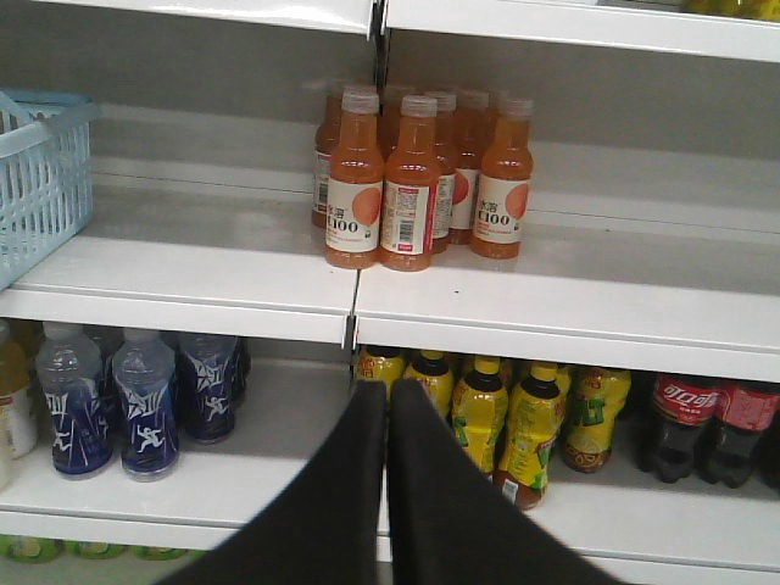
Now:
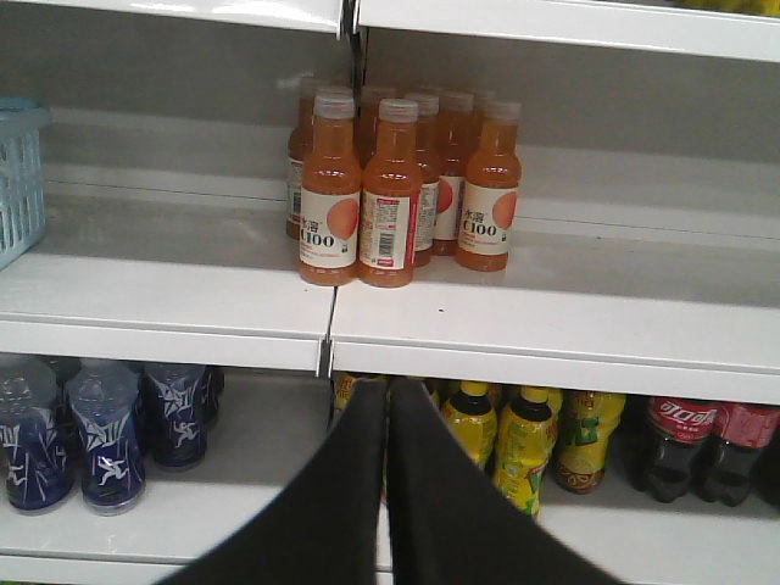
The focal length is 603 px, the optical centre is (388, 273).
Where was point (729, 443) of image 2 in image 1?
[730, 425]
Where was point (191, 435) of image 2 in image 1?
[222, 410]
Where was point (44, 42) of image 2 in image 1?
[90, 42]
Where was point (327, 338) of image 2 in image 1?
[351, 314]
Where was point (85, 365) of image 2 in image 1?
[128, 338]
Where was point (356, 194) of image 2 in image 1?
[379, 183]
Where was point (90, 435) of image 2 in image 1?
[131, 405]
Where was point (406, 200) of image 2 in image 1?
[425, 189]
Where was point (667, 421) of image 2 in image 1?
[670, 403]
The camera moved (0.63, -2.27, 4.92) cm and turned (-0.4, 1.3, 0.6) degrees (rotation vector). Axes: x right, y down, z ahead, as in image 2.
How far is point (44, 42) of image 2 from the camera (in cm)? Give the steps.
Match in image 1: (90, 42)
Lens distortion: small
Corrected for the turn = (90, 42) rotated by (0.4, -1.3, -0.6) degrees = (69, 38)
Shift in x = 69 − 44 = 25 px
Pixels from centre = 69 − 388 = -319 px
Depth = (focal length × move right − pixels from centre × move ahead) ÷ shift = (603 × 0.63 − (-319) × 4.92) ÷ 25 = (379.89 − (-1569.48)) ÷ 25 = 1949.37 ÷ 25 = 78.0 cm
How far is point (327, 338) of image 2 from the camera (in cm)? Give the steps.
Match in image 1: (351, 314)
Lens distortion: small
Corrected for the turn = (351, 314) rotated by (0.4, -1.3, -0.6) degrees = (338, 310)
Shift in y = 310 − 338 = -28 px
Pixels from centre = 310 − 273 = 37 px
Depth = (focal length × move down − pixels from centre × move ahead) ÷ shift = (603 × (-2.27) − 37 × 4.92) ÷ (-28) = (-1368.81 − 182.04) ÷ (-28) = -1550.85 ÷ (-28) = 55.4 cm
